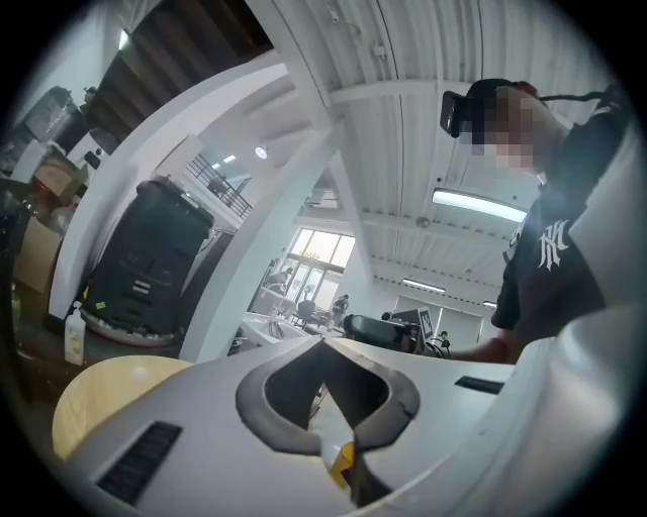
Distance of pixel x=301, y=138 from the lens (feet)?
Depth: 12.6 feet.
Find out if pixel x=305, y=277 is farther than 30 feet from the camera
(yes/no)
No
Tell me the distance from the viewpoint to pixel x=423, y=277. I need it in feet.
Roughly 11.9 feet from the viewpoint.
